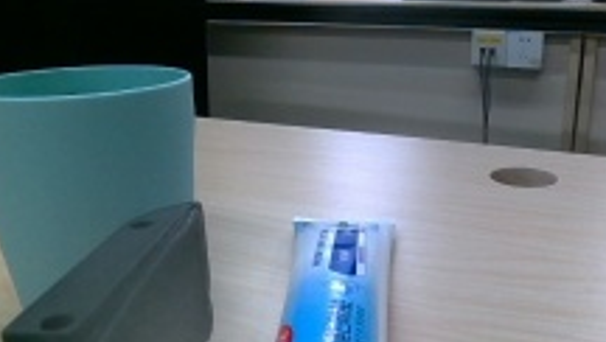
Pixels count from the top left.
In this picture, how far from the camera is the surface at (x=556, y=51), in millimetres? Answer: Roughly 1359 millimetres from the viewpoint.
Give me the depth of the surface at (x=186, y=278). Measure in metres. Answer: 0.094 metres or so.
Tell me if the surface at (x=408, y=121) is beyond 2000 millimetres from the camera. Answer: No
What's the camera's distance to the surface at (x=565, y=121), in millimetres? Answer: 1393 millimetres.
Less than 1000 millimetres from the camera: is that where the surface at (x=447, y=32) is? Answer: No
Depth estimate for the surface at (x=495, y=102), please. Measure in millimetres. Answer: It's 1458 millimetres away.
